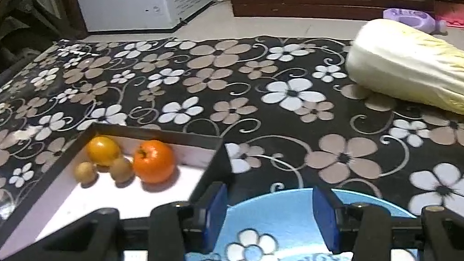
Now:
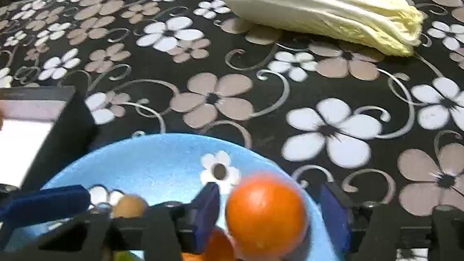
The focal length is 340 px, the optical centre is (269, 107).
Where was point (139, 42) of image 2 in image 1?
[264, 98]
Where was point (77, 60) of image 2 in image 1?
[200, 108]
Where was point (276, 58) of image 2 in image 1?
[395, 125]
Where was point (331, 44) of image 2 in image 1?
[439, 114]
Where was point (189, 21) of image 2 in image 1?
[309, 83]
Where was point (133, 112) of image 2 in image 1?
[268, 165]
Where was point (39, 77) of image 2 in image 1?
[159, 119]
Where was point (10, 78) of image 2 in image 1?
[124, 116]
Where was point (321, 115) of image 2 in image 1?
[437, 177]
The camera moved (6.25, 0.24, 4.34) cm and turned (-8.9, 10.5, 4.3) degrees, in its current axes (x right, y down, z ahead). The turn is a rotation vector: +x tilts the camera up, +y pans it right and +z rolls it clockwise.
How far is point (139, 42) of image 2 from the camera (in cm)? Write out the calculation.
Match in image 1: (264, 98)
Lens distortion: too large to triangulate
Depth by eye ≈ 36.3 cm
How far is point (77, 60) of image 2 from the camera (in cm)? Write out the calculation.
Match in image 1: (200, 108)
Lens distortion: too large to triangulate
Depth by eye ≈ 35.4 cm
